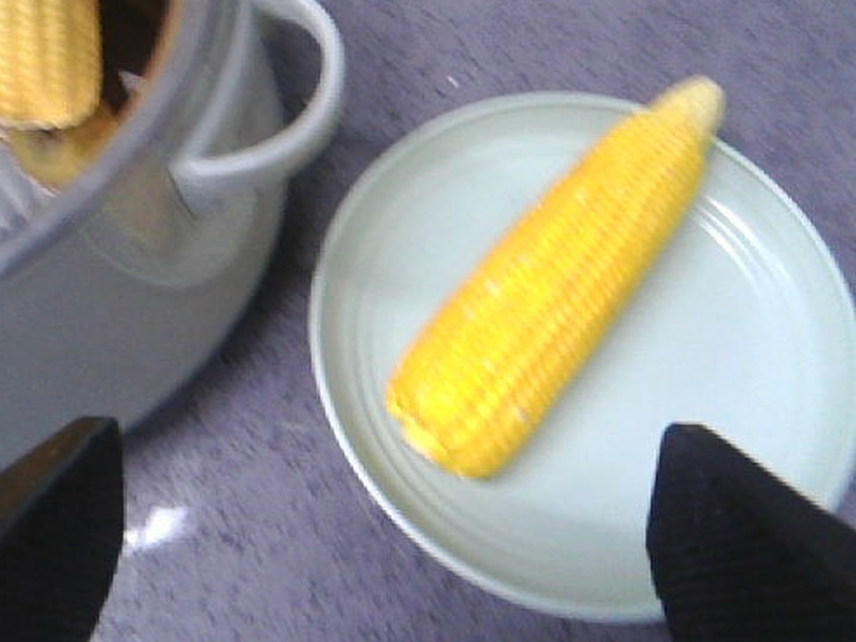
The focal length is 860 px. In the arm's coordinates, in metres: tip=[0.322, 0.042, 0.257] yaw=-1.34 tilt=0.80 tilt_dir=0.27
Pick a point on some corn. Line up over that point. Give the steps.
Corn: at (475, 383)
Spot straight below the gripper: (407, 592)
Gap right in the image ≈ 0.023 m
Gap up in the image ≈ 0.061 m
Image right, in the arm's axes = (cos(yaw), sin(yaw)) = (cos(-1.34), sin(-1.34)) = (0.229, -0.973)
Image up, in the arm's axes = (-sin(yaw), cos(yaw)) = (0.973, 0.229)
Move = gap right × image right + gap up × image up = 0.023 × (0.229, -0.973) + 0.061 × (0.973, 0.229) = (0.065, -0.008) m
Target = tip + move = (0.322, 0.042) + (0.065, -0.008) = (0.387, 0.034) m
Distance to move = √(0.065² + (-0.008)²) = 0.065 m
Lined up before the move (within 0.02 m)? 0.065 ≥ 0.02, so no
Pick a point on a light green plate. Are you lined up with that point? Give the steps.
Light green plate: at (738, 340)
Spot straight below the gripper: (407, 592)
Gap right in the image ≈ 0.125 m
Gap up in the image ≈ 0.092 m
Image right, in the arm's axes = (cos(yaw), sin(yaw)) = (cos(-1.34), sin(-1.34)) = (0.229, -0.973)
Image up, in the arm's axes = (-sin(yaw), cos(yaw)) = (0.973, 0.229)
Move = gap right × image right + gap up × image up = 0.125 × (0.229, -0.973) + 0.092 × (0.973, 0.229) = (0.118, -0.101) m
Target = tip + move = (0.322, 0.042) + (0.118, -0.101) = (0.440, -0.059) m
Distance to move = √(0.118² + (-0.101)²) = 0.155 m
Lined up (within 0.02 m)? 0.155 ≥ 0.02, so no
